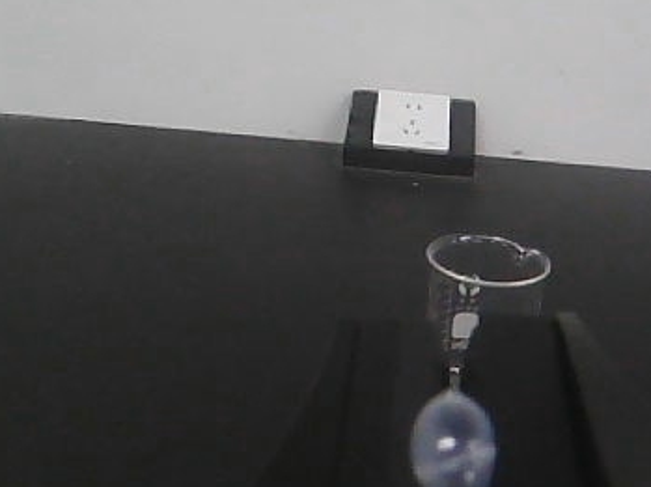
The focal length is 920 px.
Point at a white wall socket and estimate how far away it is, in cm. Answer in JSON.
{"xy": [411, 120], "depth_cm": 102.5}
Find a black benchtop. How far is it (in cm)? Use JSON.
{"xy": [101, 306], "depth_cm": 63.8}
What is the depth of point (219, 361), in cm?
58.3
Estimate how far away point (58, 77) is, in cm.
105.5
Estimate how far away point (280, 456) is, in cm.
9.4
